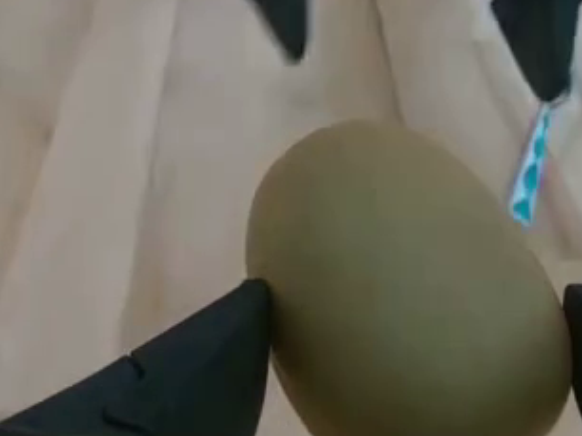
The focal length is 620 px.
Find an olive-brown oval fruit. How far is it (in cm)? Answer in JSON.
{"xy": [425, 345], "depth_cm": 8.7}
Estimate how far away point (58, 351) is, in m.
0.23
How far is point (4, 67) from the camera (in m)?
0.32
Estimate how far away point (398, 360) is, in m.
0.09
